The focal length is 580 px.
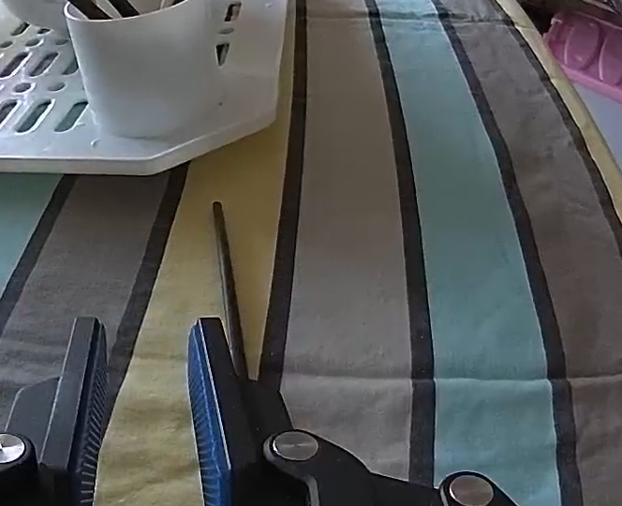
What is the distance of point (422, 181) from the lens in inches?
10.27

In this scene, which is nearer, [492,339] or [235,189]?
[492,339]

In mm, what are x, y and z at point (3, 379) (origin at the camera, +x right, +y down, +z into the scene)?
(-104, 47, 178)

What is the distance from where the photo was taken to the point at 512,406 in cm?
18.6

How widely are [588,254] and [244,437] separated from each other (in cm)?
19.9

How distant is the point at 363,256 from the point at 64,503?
17.2 centimetres

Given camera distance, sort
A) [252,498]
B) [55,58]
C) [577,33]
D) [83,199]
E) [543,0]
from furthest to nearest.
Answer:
[543,0] → [577,33] → [55,58] → [83,199] → [252,498]

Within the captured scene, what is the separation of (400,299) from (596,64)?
1.192m

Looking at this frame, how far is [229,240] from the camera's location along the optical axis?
23.2 cm

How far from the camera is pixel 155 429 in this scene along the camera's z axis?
173mm

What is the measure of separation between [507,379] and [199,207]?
14.4 centimetres

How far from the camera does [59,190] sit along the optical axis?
0.805ft

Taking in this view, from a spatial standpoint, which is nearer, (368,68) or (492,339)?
(492,339)

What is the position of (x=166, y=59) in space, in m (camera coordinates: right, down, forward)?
(-0.060, -0.084, 0.234)

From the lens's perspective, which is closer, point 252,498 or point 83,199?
point 252,498

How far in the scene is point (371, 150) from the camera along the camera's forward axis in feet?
0.907

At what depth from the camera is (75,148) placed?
25.0 centimetres

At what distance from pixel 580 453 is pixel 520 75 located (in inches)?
9.29

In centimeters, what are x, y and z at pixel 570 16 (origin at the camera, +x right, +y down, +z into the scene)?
(71.0, -56.1, 129.7)

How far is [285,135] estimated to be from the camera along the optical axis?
0.923 ft

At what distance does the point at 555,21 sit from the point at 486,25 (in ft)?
3.630

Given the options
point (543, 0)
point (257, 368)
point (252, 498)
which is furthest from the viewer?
point (543, 0)

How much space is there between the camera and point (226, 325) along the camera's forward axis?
20.4 centimetres
